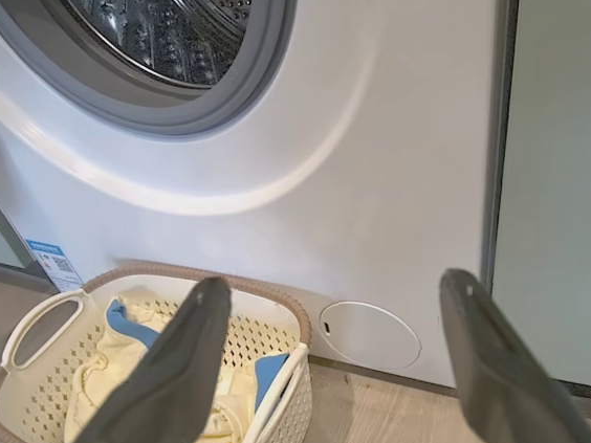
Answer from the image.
From where the picture was taken, the surface at (194,189) is about 52 centimetres away.
The segment joining the basket seen at (25,414) and the surface at (254,176) has a length of 33 centimetres.
Seen from the camera, the surface at (283,248) lies at a depth of 50 centimetres.
From the lens, the surface at (542,112) is about 31 centimetres away.
Judging by eye, the surface at (254,176) is 48 centimetres from the camera.
The basket seen at (25,414) lies at roughly 53 centimetres from the camera.
Comparing the surface at (292,56) and the surface at (72,193), the more distant object is the surface at (72,193).
